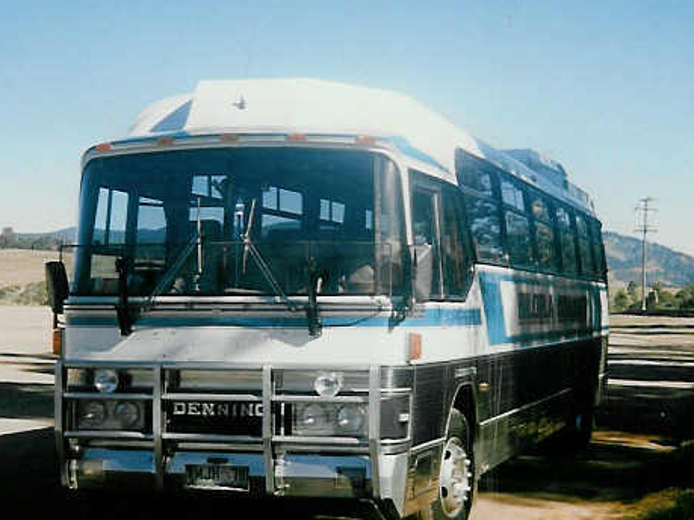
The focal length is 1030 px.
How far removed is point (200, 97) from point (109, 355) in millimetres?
1981

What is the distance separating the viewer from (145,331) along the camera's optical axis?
6959 mm

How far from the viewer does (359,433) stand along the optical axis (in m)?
6.52

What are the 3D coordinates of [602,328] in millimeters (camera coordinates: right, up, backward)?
(3765, -1011, -14944)

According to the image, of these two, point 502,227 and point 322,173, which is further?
point 502,227

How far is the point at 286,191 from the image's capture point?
6984 mm

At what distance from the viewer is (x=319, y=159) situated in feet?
22.9

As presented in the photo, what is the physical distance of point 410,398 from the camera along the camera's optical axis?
671cm

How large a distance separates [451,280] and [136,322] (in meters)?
2.32

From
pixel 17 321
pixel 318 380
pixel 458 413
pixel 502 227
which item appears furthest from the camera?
pixel 17 321

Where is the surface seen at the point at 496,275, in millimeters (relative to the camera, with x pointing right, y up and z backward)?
(1327, -140, -9063)

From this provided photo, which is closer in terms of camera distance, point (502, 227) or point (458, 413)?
point (458, 413)

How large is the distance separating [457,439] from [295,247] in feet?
7.20

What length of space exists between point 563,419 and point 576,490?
167cm

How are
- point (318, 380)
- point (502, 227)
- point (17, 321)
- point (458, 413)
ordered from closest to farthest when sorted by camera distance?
point (318, 380) → point (458, 413) → point (502, 227) → point (17, 321)

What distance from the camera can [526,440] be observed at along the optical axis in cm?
1033

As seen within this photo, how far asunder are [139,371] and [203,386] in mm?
451

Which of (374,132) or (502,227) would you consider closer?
(374,132)

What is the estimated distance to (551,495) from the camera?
1031 cm

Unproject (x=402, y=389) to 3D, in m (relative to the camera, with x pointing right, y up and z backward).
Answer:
(0.36, -0.84, -6.65)

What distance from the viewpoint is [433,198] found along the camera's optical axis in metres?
7.47

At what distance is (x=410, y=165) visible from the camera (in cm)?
707

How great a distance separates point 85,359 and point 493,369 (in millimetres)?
3512
